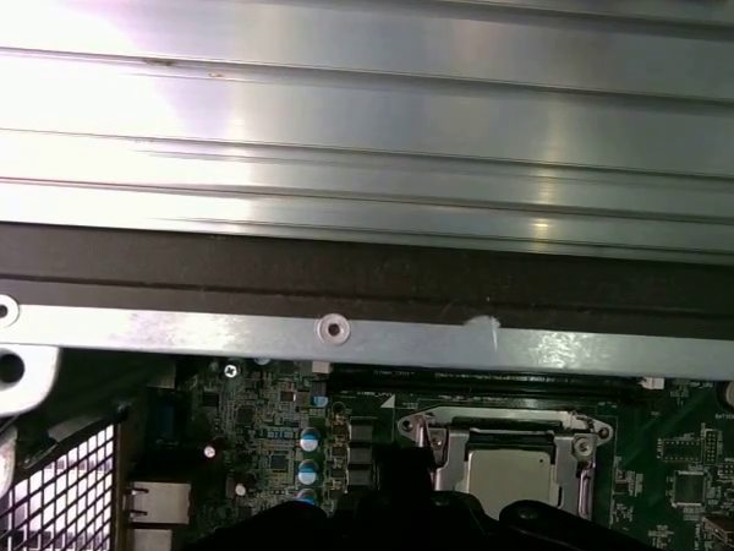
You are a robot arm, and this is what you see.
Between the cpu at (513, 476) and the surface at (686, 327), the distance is 0.165 m.
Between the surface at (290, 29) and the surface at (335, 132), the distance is 0.053 m.
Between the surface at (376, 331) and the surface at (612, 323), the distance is 0.037 m.
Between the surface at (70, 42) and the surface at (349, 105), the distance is 0.135 m.
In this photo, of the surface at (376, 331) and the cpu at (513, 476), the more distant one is the cpu at (513, 476).
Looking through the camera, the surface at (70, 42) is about 0.229 m away.
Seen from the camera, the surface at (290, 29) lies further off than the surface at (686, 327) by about 0.158 m.
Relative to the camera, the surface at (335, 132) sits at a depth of 0.244 m.
